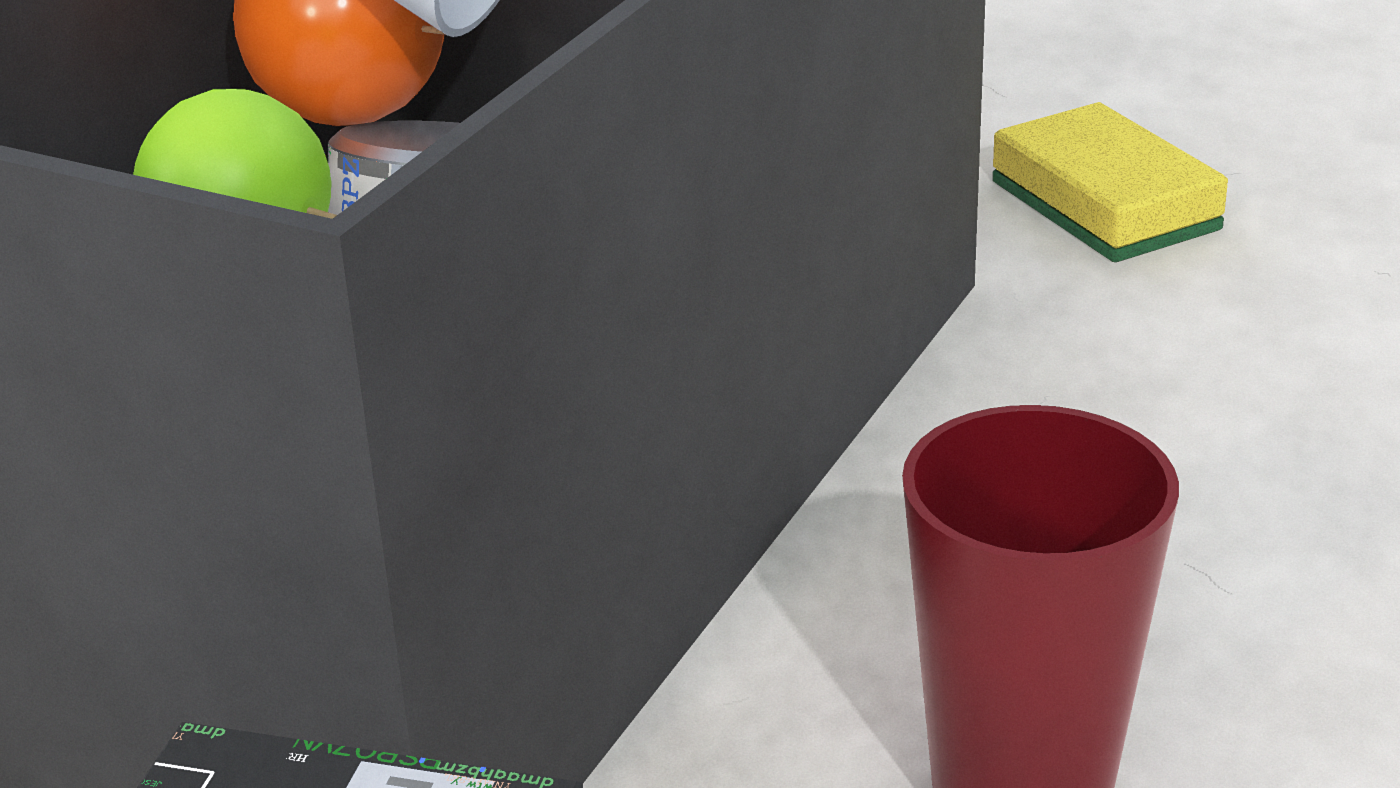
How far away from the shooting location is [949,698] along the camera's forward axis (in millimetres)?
585

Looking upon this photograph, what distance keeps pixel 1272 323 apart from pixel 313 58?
0.381 meters

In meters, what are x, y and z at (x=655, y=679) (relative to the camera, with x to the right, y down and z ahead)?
(-0.014, 0.088, 0.674)

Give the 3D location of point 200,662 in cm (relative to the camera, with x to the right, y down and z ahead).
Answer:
(-12.9, 6.9, 56.6)

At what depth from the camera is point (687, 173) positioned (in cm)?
61.6

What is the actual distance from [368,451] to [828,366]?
28.2 centimetres

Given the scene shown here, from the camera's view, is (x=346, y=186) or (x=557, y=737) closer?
(x=557, y=737)

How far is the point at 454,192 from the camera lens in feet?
1.658

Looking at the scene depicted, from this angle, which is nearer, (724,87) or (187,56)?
(724,87)

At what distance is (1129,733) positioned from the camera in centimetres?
65.3

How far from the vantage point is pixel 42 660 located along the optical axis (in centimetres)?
59.9

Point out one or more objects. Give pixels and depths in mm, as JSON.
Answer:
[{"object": "sponge", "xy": [1109, 181], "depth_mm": 902}]

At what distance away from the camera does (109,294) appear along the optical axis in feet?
1.675

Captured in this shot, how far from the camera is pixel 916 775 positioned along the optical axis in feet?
2.101

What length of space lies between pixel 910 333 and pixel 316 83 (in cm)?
24.3

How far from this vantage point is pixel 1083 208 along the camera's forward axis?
902 millimetres

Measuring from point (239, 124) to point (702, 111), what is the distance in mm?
142

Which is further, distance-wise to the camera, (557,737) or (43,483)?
(557,737)
